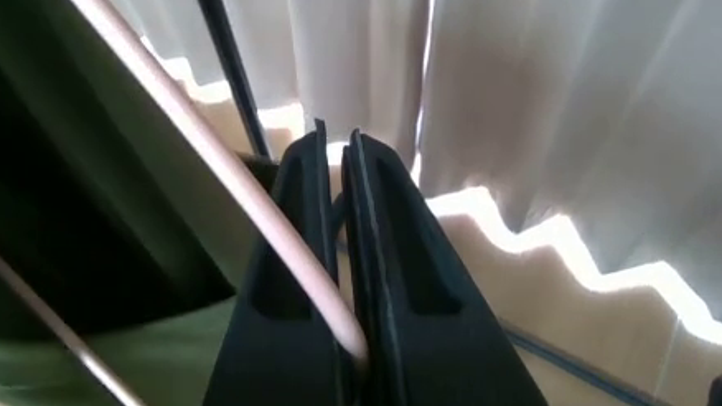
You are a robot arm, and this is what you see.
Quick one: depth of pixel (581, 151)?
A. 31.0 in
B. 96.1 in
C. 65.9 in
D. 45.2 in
A.

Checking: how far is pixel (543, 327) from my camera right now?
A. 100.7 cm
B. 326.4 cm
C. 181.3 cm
A.

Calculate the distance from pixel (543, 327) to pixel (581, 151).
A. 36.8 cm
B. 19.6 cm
A.

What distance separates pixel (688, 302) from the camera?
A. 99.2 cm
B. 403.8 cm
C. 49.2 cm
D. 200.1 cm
A.

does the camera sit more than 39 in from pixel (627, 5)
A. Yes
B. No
B.

